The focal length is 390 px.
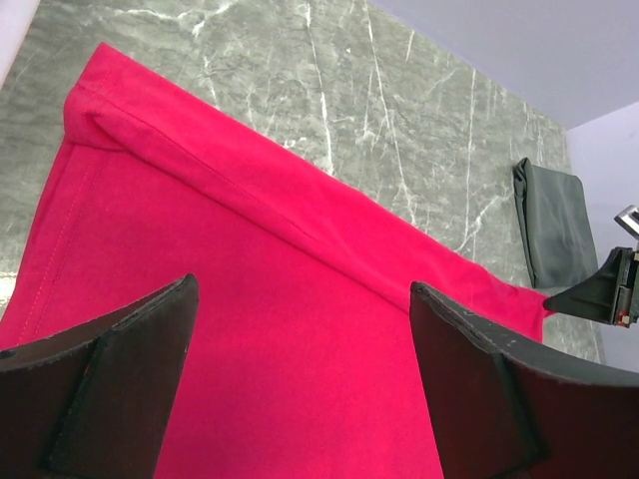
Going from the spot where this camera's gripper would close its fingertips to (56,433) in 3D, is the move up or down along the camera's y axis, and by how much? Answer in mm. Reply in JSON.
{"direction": "down", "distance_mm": 17}

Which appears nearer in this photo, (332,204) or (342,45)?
(332,204)

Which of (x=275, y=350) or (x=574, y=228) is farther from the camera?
(x=574, y=228)

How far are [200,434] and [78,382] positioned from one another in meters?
0.237

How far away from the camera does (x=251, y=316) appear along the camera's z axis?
0.323 m

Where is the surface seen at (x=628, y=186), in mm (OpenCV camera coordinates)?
(599, -108, 746)

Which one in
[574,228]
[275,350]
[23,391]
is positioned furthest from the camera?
[574,228]

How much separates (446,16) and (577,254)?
1.489ft

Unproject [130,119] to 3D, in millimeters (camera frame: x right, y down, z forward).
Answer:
(-136, -89, 280)

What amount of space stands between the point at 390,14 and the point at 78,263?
19.64 inches

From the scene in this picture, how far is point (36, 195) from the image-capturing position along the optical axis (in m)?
0.254

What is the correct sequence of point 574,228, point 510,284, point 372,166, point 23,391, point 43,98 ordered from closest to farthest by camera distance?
point 23,391, point 43,98, point 372,166, point 510,284, point 574,228

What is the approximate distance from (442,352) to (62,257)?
24.9 centimetres

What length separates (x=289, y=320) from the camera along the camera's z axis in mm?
343

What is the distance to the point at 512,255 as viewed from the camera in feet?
1.936

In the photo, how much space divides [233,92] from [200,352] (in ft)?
0.759

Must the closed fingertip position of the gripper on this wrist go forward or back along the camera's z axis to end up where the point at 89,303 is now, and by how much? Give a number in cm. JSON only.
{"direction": "forward", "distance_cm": 10.8}

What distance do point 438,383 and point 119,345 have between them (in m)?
0.087

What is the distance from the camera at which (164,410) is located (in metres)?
0.120

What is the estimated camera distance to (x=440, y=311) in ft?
0.368

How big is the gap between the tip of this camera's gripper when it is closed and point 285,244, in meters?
0.209

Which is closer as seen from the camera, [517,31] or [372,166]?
[372,166]

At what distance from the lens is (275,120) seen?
38.1 cm

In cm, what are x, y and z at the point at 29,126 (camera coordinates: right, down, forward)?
(-19.4, -7.8, 26.0)

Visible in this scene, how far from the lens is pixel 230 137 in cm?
33.5

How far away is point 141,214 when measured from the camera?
0.946 ft

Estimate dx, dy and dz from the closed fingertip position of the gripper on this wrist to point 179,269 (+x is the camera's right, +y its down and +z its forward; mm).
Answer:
(-100, 3, 147)
